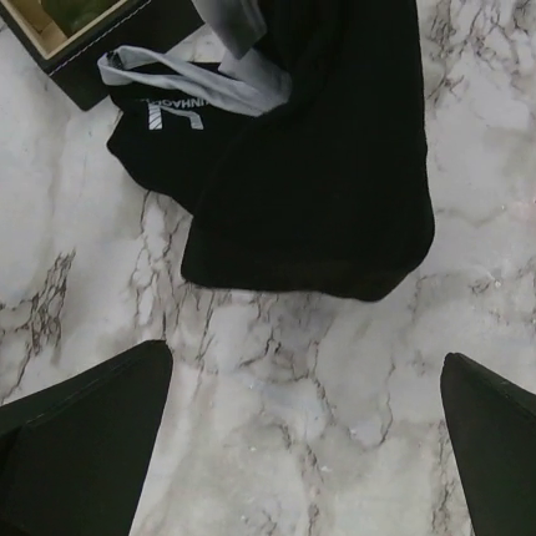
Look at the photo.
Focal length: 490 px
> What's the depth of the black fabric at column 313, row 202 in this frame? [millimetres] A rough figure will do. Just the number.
187
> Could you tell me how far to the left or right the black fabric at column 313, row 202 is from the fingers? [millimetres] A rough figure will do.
right by 6
